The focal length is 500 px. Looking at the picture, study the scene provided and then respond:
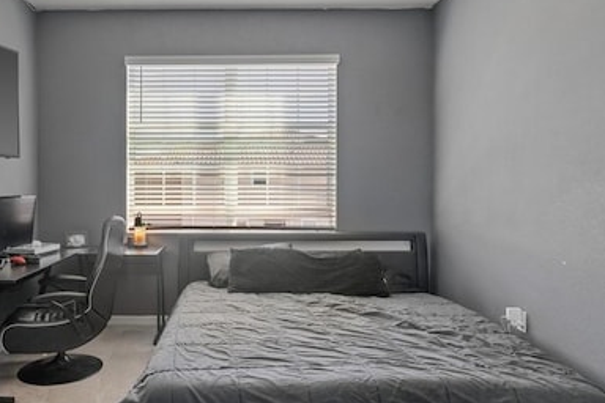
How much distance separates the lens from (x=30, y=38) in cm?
376

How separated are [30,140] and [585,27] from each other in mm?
3720

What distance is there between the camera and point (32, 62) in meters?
3.80

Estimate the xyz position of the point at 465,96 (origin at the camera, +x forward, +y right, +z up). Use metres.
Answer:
(3.76, 1.13, 0.75)

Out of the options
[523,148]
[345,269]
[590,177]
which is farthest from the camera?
[345,269]

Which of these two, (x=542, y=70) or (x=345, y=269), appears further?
(x=345, y=269)

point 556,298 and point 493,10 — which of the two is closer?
point 556,298

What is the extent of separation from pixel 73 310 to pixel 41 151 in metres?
1.76

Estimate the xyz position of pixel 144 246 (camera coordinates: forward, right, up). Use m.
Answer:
(4.00, -1.31, -0.37)

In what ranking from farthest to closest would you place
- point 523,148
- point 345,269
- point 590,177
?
point 345,269 > point 523,148 > point 590,177

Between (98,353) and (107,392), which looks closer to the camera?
(107,392)

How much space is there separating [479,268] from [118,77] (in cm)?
311

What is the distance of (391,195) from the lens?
14.2ft

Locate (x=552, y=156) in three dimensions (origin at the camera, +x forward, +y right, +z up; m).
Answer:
(2.79, 1.25, 0.23)

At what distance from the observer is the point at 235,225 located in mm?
4234

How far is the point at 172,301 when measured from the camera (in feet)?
13.6

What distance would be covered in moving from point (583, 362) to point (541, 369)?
36 centimetres

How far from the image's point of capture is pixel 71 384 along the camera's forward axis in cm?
289

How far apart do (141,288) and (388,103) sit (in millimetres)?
2604

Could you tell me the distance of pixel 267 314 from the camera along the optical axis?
9.76ft

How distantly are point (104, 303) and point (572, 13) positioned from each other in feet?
9.59

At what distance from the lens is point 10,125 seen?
2.79 m

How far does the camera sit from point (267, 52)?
13.6ft
